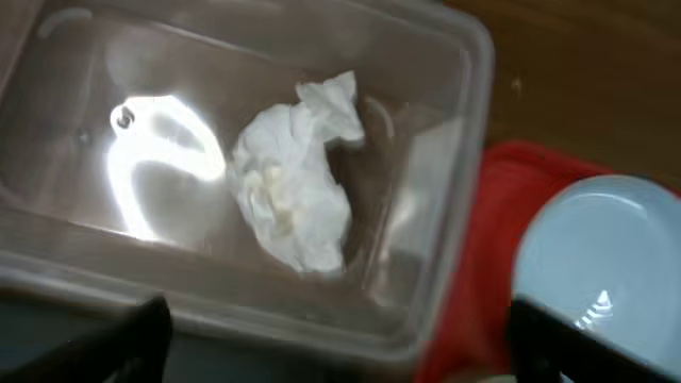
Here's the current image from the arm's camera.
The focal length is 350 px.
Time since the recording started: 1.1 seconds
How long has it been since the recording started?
It has been 1.1 seconds since the recording started.
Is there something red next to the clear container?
Yes, a red object sits to the right of the clear container.
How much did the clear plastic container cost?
I can't tell the container's price from the photo.
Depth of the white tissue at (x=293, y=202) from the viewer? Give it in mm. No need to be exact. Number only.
197
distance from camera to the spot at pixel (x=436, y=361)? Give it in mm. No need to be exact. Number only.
254
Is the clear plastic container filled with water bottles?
No, there are no water bottles in the container.
